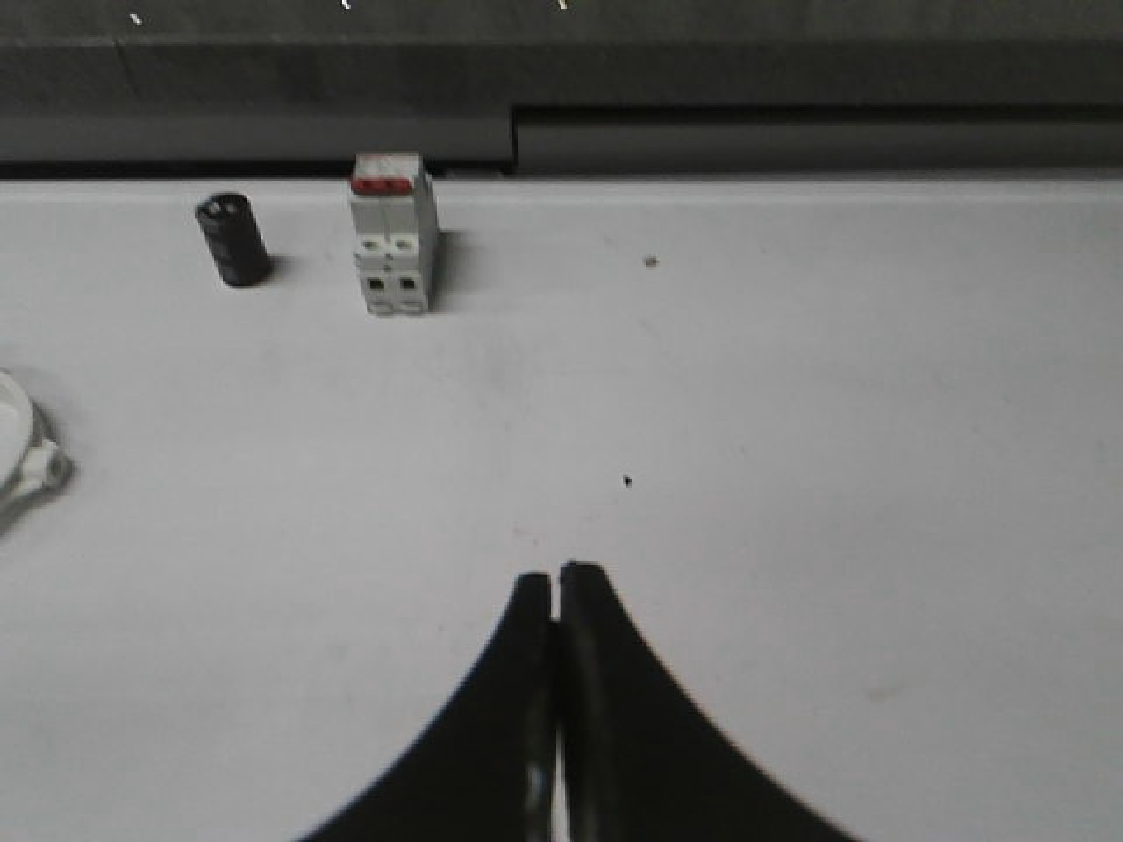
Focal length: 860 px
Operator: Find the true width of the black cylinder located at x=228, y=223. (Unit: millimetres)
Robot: It measures about 29 millimetres.
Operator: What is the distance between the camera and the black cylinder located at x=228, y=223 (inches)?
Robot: Looks like 19 inches.
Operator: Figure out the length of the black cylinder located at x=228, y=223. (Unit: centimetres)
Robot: It's about 5 centimetres long.
